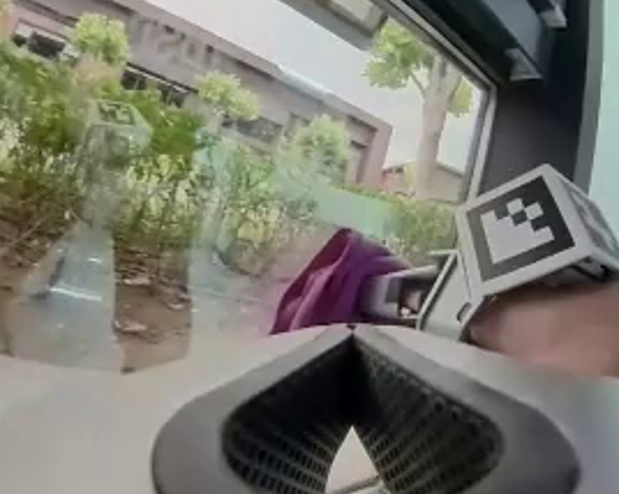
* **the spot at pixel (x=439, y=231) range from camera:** 16.3 inches
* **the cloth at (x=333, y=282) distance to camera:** 11.1 inches
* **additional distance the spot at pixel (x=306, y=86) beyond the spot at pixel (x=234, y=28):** 1.8 inches
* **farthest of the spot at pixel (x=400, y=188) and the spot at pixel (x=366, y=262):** the spot at pixel (x=400, y=188)
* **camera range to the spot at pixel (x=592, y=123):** 12.1 inches
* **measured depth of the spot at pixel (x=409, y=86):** 13.3 inches
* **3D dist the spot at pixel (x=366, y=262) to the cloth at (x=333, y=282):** 1.2 inches
